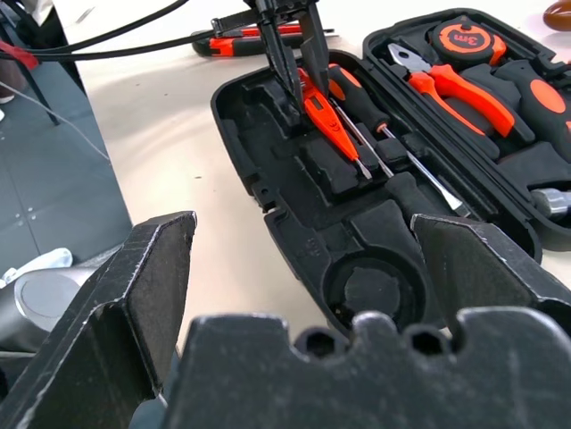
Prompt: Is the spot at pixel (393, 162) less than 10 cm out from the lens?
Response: No

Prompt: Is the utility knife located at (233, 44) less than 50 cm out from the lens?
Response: Yes

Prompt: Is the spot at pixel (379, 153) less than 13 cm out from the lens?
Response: No

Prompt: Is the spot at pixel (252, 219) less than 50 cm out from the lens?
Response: Yes

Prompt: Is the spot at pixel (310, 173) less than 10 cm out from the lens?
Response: No

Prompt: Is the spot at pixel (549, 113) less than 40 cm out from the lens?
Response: Yes

